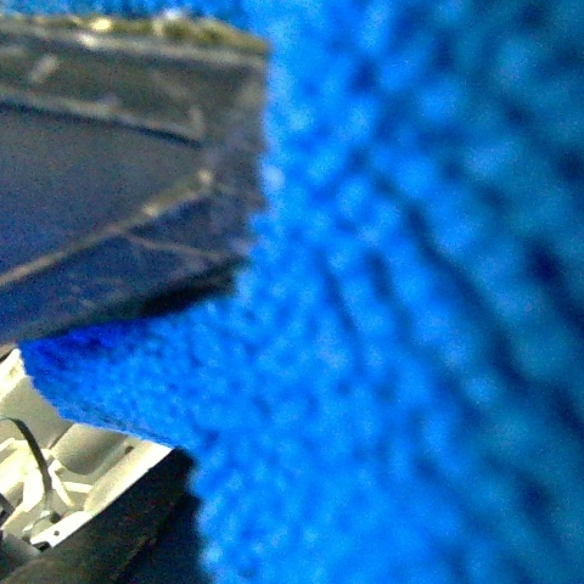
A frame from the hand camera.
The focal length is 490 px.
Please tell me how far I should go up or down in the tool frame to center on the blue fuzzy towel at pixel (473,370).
Offset is 4.1 centimetres up.
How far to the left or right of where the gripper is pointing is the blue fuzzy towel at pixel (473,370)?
Looks like 0.3 centimetres right.
